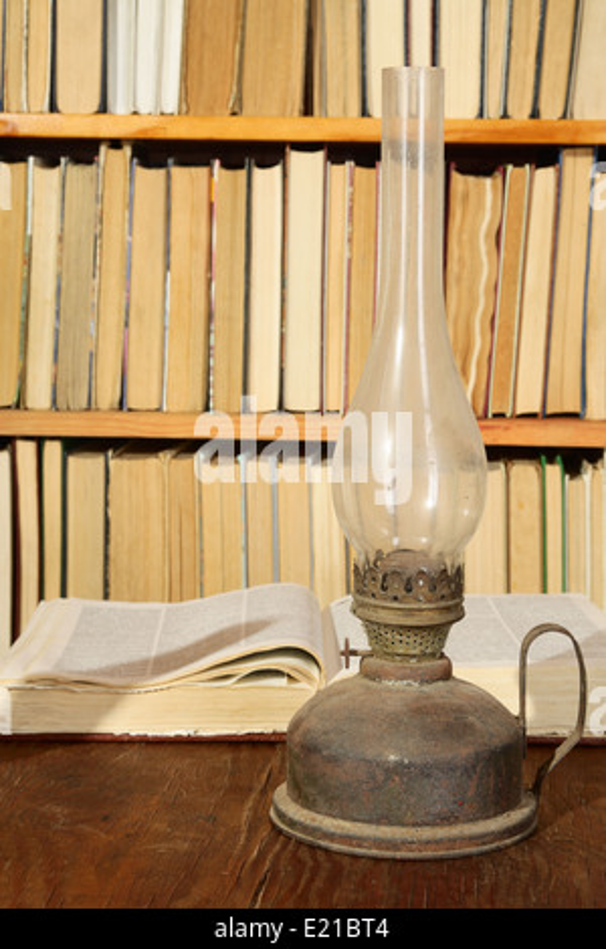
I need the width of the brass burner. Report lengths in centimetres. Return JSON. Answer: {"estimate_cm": 5.4}
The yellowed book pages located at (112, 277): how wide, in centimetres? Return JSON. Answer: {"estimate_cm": 2.0}
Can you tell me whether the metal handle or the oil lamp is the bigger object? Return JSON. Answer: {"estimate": "oil lamp"}
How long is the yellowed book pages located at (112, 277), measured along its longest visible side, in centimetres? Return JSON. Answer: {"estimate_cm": 18.8}
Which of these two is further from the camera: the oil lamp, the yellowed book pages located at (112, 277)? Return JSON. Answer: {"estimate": "yellowed book pages"}
